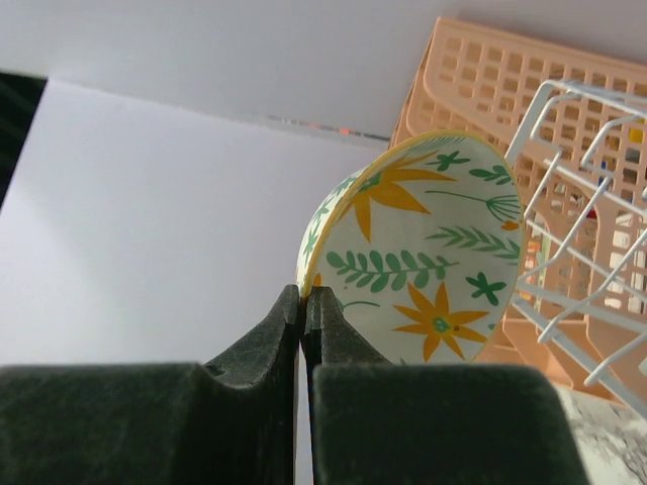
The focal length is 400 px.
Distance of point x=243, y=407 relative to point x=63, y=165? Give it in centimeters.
Roughly 85.0 centimeters.
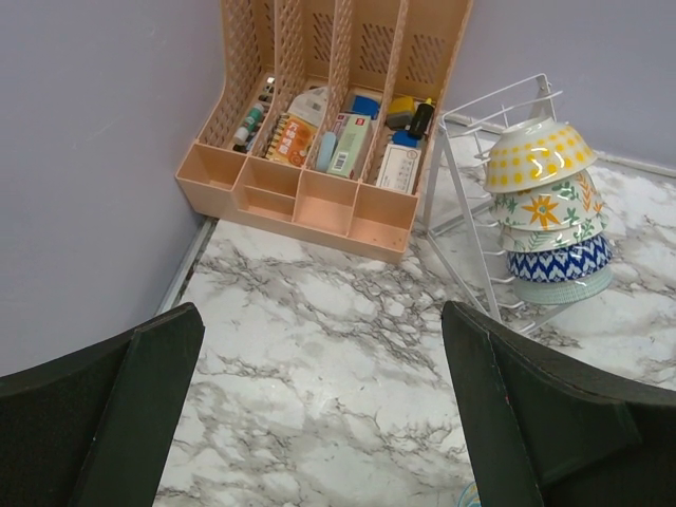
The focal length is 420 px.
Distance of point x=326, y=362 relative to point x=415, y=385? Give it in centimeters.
Roughly 11.9 centimeters.
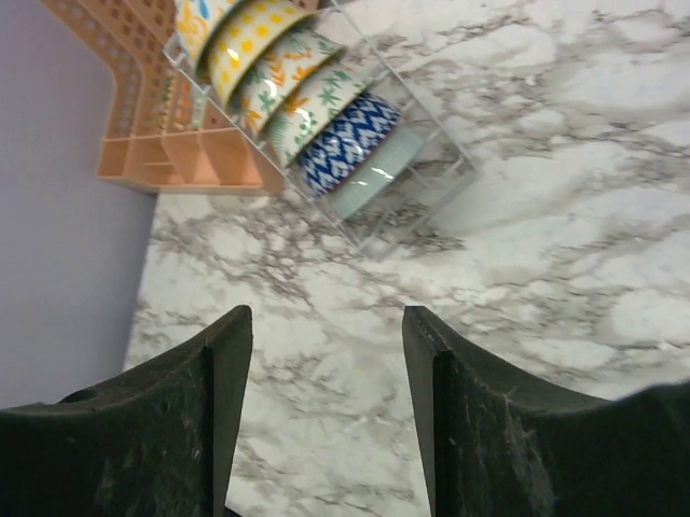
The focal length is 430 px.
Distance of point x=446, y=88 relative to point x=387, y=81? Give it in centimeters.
Roughly 8.2 centimeters.
